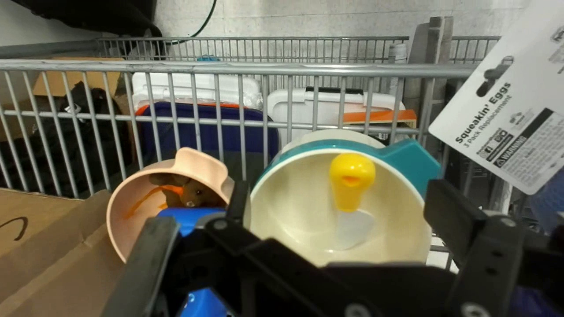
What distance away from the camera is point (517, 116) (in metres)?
0.21

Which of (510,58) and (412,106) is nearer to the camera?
(510,58)

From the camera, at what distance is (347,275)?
0.288ft

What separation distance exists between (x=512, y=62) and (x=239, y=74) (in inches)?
7.21

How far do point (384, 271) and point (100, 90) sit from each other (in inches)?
29.20

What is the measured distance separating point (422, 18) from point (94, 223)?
870 millimetres

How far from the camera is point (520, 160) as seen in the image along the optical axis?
20.9 cm

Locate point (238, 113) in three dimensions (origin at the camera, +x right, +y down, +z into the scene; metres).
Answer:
(-0.087, -0.091, 0.650)

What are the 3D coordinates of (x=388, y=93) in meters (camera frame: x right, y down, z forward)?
(0.252, -0.153, 0.757)

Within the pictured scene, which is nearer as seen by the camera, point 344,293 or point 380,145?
point 344,293

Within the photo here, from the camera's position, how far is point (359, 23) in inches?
33.94

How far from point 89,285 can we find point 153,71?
0.611 feet

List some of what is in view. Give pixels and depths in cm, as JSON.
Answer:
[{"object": "white pot", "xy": [291, 207], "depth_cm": 24.7}, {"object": "yellow ball", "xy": [351, 180], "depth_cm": 19.3}]

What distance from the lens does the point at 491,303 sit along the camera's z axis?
71mm

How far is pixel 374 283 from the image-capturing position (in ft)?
0.29

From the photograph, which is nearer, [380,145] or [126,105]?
[380,145]

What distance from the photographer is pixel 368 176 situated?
0.19 meters

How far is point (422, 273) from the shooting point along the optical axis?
9.3 centimetres
